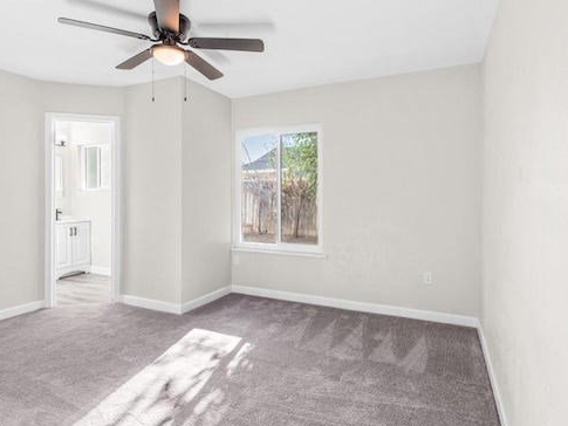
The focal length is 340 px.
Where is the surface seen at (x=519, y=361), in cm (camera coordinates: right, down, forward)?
(110, 69, 164)

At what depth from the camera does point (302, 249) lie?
435 cm

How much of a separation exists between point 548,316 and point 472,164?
2538 millimetres

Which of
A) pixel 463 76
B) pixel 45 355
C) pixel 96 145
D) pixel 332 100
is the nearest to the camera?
pixel 45 355

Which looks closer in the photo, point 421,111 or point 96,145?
point 421,111

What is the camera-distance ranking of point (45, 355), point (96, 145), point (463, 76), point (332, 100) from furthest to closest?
point (96, 145) → point (332, 100) → point (463, 76) → point (45, 355)

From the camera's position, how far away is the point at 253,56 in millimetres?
3209

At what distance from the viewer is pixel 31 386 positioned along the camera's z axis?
7.73 feet

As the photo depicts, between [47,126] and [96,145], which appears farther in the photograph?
[96,145]

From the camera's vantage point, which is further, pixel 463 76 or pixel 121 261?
pixel 121 261

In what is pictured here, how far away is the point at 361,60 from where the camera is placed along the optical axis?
10.9 ft

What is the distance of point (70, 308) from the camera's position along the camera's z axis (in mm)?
4014

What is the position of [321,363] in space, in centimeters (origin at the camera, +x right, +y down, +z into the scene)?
(29, 119, 275)

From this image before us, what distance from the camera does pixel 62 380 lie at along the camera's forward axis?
243 centimetres

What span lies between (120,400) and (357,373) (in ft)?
5.39

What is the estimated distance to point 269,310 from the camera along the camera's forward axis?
3965mm

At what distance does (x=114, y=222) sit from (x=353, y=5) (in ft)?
11.4

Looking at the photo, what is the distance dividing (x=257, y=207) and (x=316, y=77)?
1839 mm

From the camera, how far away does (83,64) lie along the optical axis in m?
3.38

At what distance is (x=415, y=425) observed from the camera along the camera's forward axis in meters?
2.03

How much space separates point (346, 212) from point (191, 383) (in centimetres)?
242

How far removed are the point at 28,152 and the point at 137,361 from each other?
2.78 m

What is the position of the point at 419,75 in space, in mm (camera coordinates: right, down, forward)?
(1428, -1452, 3594)
